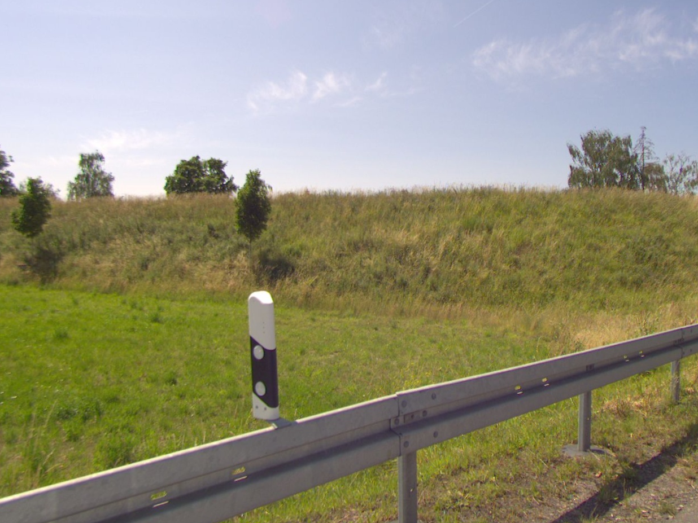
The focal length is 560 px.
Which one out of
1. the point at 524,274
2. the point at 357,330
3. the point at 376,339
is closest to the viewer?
the point at 376,339

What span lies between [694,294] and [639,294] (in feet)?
11.0

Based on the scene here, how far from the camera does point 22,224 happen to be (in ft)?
123

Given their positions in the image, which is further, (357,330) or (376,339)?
(357,330)

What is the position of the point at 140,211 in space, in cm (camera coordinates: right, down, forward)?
(-1508, -354, 4145)

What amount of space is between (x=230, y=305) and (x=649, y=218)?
84.1 feet

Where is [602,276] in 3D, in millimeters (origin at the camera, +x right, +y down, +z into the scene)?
(13018, 751, 28144)

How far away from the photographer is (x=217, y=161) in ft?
198

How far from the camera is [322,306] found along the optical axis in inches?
1119

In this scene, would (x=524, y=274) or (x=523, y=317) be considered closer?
(x=523, y=317)

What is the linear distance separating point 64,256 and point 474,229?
26.5m

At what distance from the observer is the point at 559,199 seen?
34261 mm

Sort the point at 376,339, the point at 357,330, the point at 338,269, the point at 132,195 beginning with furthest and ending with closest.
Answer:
the point at 132,195
the point at 338,269
the point at 357,330
the point at 376,339

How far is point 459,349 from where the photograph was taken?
60.3 ft

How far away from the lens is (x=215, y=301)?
97.7ft

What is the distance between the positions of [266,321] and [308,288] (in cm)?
532

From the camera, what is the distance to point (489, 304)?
2687 centimetres

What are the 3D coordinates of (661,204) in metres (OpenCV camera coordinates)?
(20.28, -3.55, 35.40)

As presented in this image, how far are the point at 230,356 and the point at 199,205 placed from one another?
26.0 m

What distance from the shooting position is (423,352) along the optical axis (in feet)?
58.3

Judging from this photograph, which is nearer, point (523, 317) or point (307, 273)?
point (523, 317)

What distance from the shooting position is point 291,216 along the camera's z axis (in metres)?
37.0

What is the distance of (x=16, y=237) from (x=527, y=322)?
36308mm
